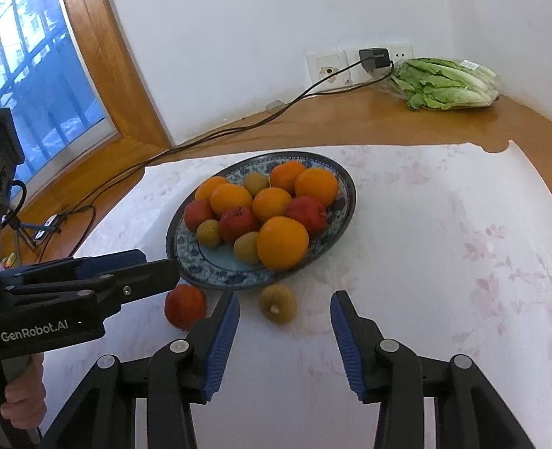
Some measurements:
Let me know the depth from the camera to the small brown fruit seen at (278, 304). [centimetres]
The camera sees the small brown fruit seen at (278, 304) at a depth of 14.7 cm.
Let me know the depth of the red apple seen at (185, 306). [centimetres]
The camera sees the red apple seen at (185, 306) at a depth of 15.7 cm.
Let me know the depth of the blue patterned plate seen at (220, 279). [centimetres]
The camera sees the blue patterned plate seen at (220, 279) at a depth of 18.5 cm.
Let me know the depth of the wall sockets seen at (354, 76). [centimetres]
The camera sees the wall sockets seen at (354, 76) at a depth of 48.1 cm.
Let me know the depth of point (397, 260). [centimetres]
The camera sees point (397, 260) at a depth of 16.3 cm.
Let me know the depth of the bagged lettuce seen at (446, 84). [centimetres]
The camera sees the bagged lettuce seen at (446, 84) at a depth of 30.9 cm.
